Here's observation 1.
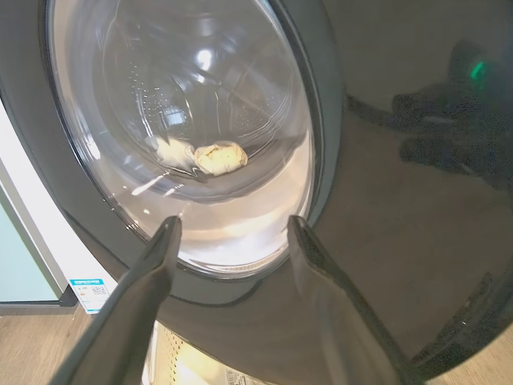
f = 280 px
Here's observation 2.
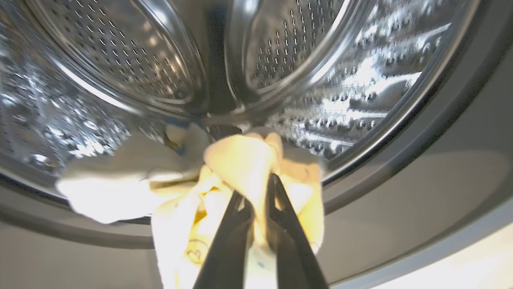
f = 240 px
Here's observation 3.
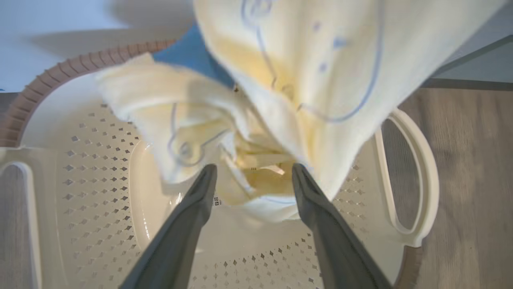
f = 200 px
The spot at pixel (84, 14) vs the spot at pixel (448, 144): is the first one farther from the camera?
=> no
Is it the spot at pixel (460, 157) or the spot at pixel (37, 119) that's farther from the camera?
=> the spot at pixel (460, 157)
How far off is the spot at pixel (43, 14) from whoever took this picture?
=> 11.1 cm
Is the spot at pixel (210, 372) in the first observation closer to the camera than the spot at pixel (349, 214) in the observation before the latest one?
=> no
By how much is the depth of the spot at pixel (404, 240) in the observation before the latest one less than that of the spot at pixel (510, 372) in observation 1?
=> 42.1 cm
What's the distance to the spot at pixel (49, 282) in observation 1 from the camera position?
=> 52.9 cm
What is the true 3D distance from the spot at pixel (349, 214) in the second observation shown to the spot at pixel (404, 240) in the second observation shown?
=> 3.8 cm
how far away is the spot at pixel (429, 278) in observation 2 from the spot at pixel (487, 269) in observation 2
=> 3.5 cm
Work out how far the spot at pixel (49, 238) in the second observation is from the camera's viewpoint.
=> 16.9 cm
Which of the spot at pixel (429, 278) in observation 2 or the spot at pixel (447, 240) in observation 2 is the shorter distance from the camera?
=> the spot at pixel (447, 240) in observation 2
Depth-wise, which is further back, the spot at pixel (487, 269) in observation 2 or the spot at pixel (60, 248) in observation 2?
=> the spot at pixel (60, 248) in observation 2
